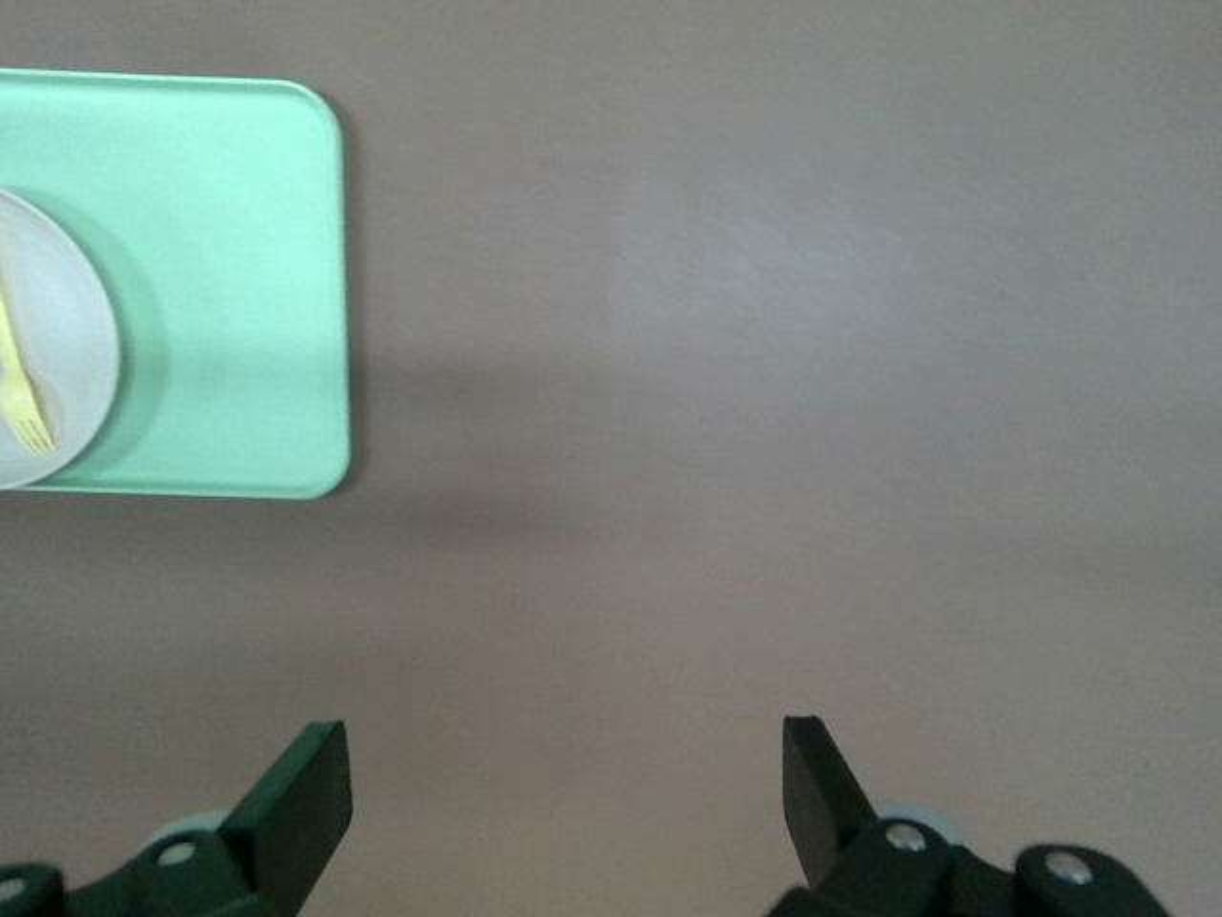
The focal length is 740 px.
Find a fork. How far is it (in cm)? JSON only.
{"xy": [25, 381], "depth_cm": 48.5}
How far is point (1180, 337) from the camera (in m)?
0.491
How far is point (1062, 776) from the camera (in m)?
0.551
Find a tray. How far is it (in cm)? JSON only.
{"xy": [230, 287], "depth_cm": 48.3}
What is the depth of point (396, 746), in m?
0.548
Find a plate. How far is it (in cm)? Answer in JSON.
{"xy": [67, 344], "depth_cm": 48.5}
